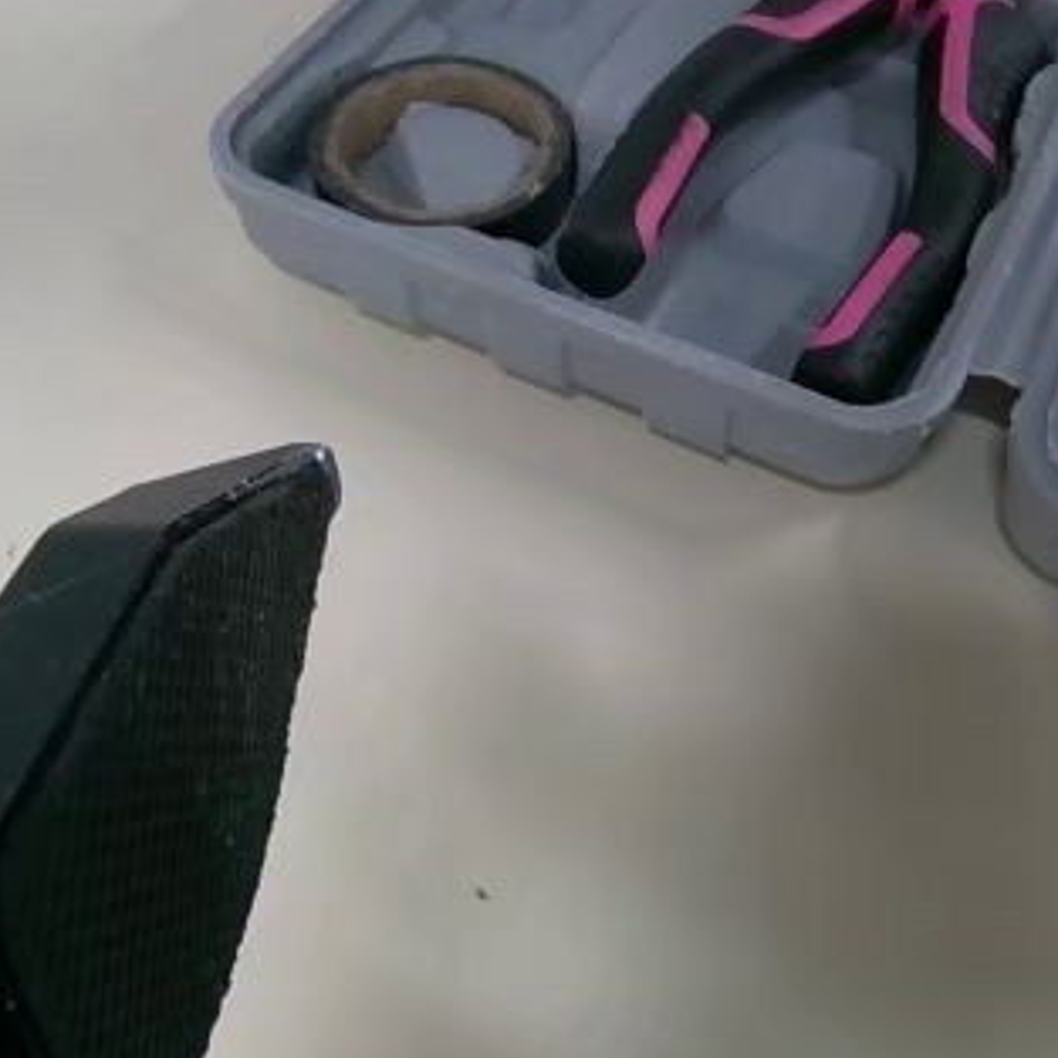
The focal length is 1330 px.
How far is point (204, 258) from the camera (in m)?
0.212
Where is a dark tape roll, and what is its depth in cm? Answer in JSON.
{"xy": [366, 109], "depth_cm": 22.2}
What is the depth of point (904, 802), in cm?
16.5
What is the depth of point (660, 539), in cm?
18.6
